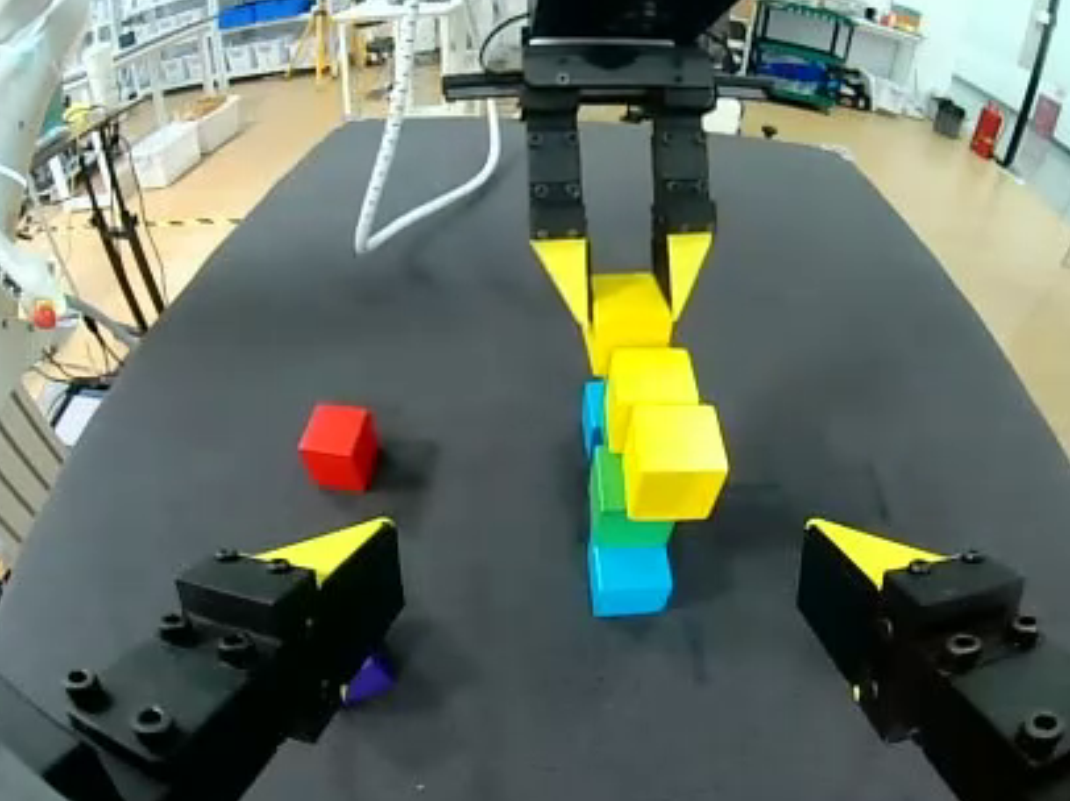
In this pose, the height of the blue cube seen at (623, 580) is 3 centimeters.
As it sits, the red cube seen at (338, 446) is 3 centimeters tall.
